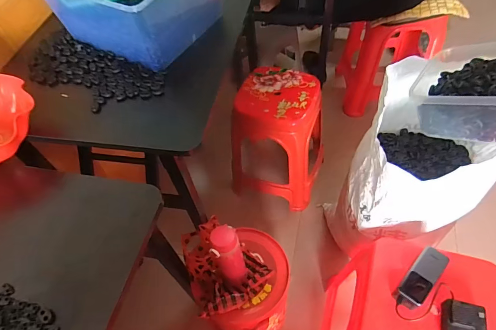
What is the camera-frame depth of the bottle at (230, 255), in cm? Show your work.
Opposite edges: (219, 225), (237, 286)
Actual size across the view ≈ 14.9 cm
Size in the image = √((237 - 219)² + (286 - 225)²) = 64 px
Focal length ≈ 330 px
Depth = focal length · actual size / size in the image = 330 · 14.9 / 64 = 76.8 cm
